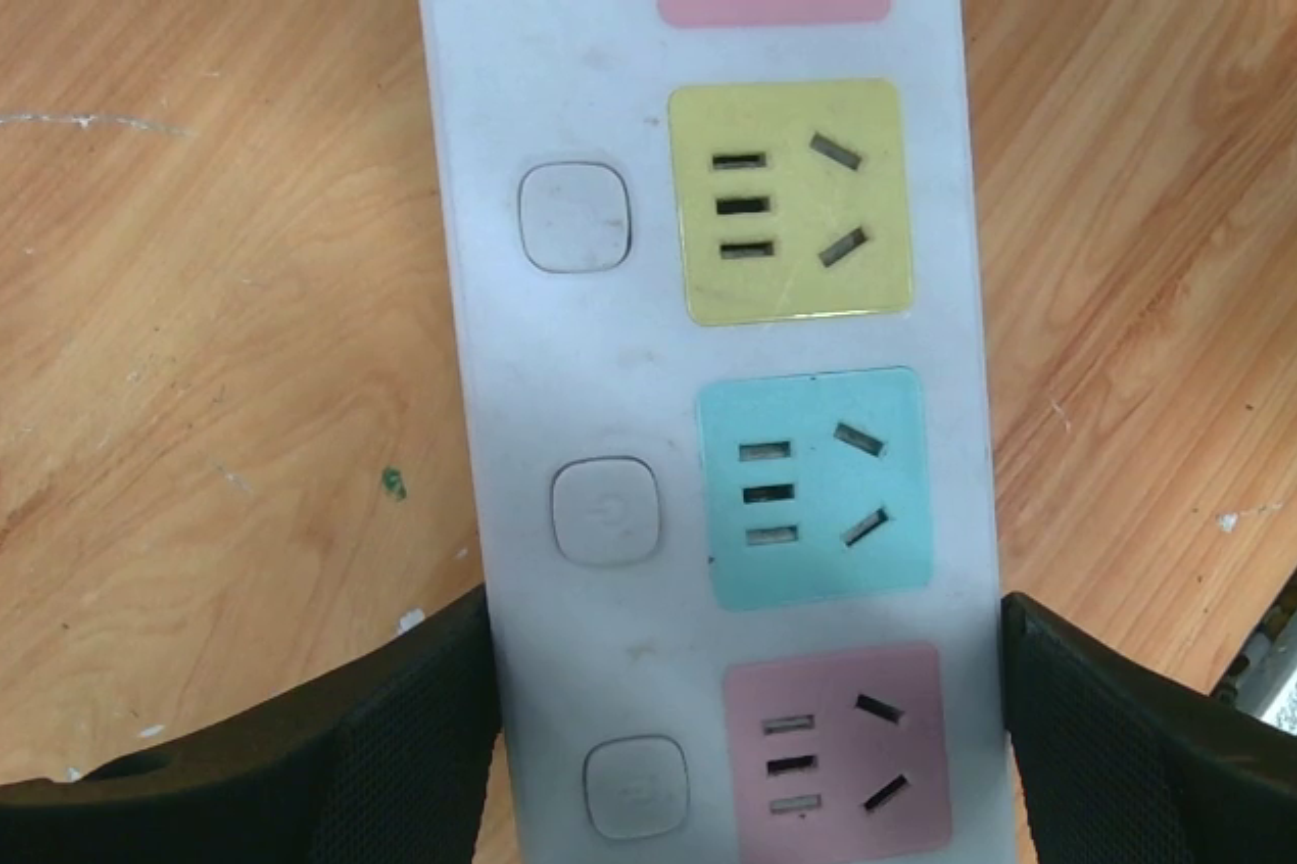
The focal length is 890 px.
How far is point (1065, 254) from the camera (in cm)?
17.7
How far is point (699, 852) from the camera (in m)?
0.128
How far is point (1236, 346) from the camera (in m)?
0.183
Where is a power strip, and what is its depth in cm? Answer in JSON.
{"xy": [703, 152], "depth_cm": 12.3}
